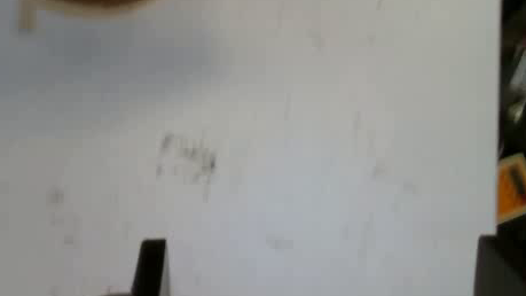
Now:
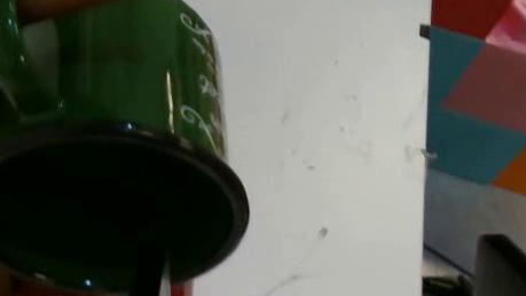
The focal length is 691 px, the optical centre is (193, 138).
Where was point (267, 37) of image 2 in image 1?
out of view
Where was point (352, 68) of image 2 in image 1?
out of view
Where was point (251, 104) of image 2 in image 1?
out of view
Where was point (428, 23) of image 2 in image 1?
out of view
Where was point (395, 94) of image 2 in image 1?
out of view
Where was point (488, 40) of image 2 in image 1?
out of view
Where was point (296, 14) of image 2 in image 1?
out of view
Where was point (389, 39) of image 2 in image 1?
out of view
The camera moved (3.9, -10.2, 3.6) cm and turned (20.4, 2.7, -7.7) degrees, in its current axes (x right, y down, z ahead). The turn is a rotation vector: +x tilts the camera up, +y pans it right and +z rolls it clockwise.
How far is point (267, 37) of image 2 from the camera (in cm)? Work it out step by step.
Match in image 1: out of view, so can't triangulate
Estimated depth ~ 55.9 cm
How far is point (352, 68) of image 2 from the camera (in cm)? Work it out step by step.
Match in image 1: out of view, so can't triangulate
Estimated depth ~ 55.0 cm
